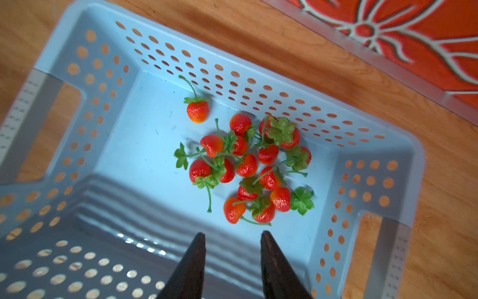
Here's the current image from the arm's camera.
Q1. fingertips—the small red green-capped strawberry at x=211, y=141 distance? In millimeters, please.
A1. 110 millimeters, roughly.

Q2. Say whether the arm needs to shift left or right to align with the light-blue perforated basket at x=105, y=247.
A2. Left, that's it.

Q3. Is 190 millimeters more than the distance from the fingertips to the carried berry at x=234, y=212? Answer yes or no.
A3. yes

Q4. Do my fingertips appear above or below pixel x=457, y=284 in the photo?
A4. In the photo, the fingertips are above pixel x=457, y=284.

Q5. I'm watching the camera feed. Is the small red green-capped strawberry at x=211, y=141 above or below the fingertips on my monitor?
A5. In the frame, the small red green-capped strawberry at x=211, y=141 is above the fingertips.

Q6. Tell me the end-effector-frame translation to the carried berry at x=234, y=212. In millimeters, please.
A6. Shift 1 millimeter to the left, 54 millimeters down and 71 millimeters forward.

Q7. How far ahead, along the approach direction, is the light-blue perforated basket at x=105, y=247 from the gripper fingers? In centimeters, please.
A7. 5.1 centimeters in the pointing direction.

